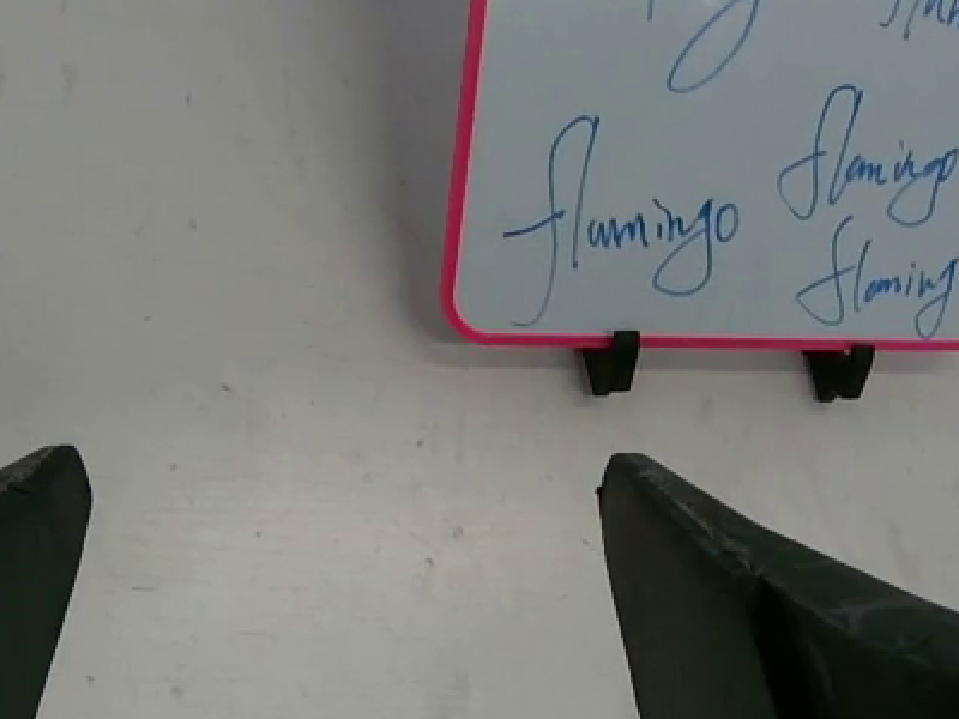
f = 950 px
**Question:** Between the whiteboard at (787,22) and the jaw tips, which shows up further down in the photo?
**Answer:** the jaw tips

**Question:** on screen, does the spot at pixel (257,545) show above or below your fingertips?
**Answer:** below

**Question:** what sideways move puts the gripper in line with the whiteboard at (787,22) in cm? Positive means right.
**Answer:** 19.5

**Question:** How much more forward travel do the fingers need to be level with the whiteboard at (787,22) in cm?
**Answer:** 31.7

